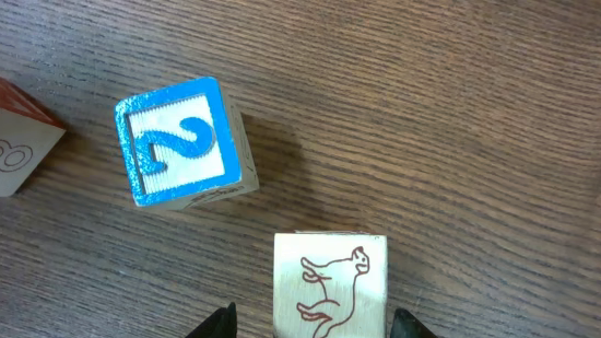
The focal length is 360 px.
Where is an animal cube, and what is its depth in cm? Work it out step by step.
Position in the image: (330, 264)
Edges: (274, 290), (385, 293)
Size in the image = sqrt((385 - 274)^2 + (293 - 290)^2) = 111 px
Actual size ≈ 2.9 cm
Distance = focal length * actual size / size in the image = 360 * 2.9 / 111 = 9.4 cm
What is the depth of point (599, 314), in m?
0.12
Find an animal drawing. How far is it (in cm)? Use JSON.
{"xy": [332, 311], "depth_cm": 9.3}
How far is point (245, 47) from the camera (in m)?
0.12
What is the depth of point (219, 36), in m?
0.12
